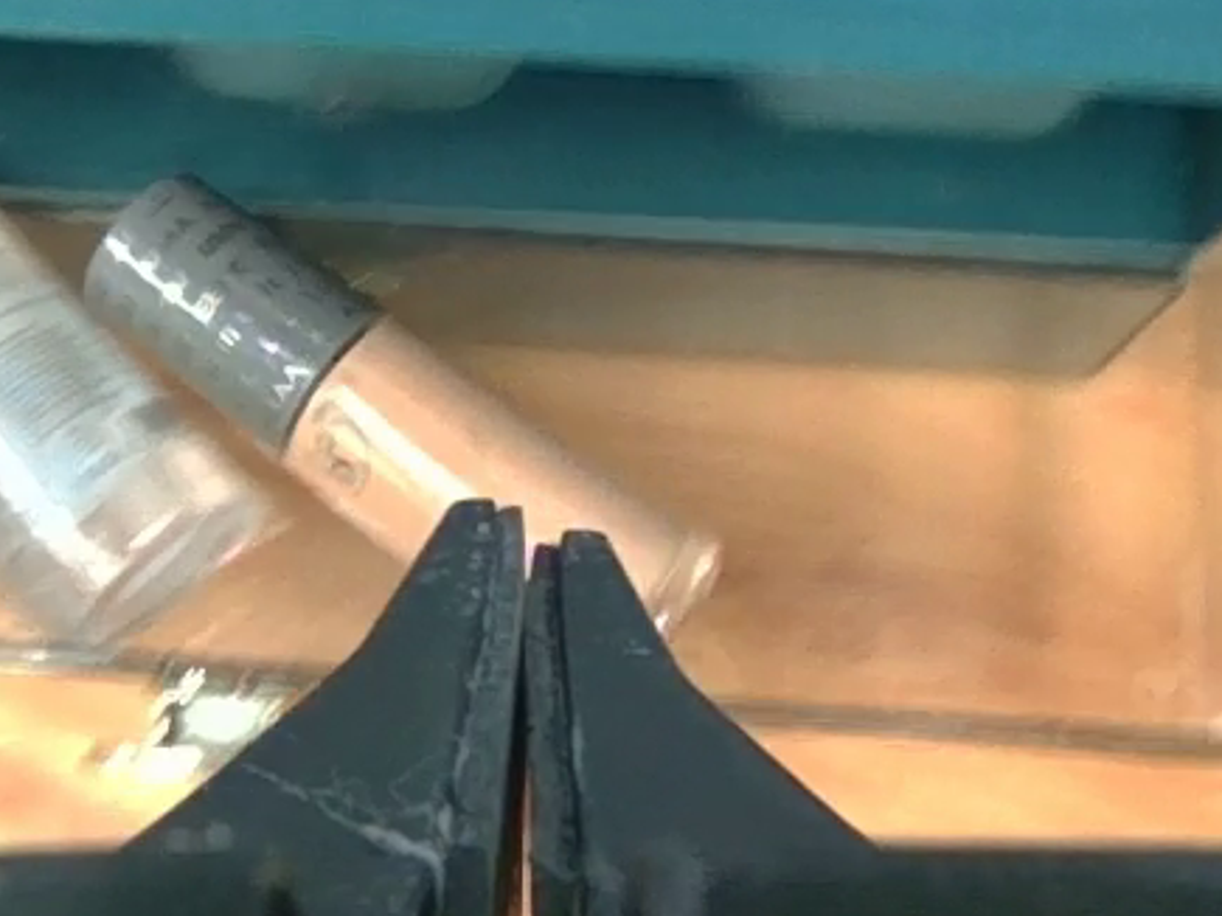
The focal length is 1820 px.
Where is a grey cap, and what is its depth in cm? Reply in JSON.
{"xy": [223, 302], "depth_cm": 29.9}
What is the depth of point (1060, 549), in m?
0.40
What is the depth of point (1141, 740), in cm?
38.9
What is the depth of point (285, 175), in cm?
34.1
